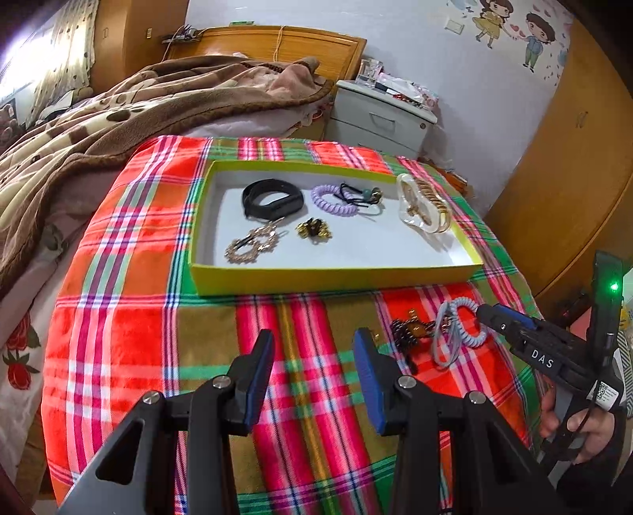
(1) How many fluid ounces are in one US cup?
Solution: 8 fluid ounces
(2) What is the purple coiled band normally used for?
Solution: Tying up hair
(3) Does the gap between the lens and the brown-gold clip at (408,333) exceed 80 mm?
Solution: yes
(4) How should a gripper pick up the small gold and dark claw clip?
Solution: Grip it gently by its sides so that its small teeth don't snap.
(5) The yellow-green tray at (336,277) — depth? Report lengths in mm.
Solution: 174
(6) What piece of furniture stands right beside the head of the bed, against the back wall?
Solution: A grey nightstand
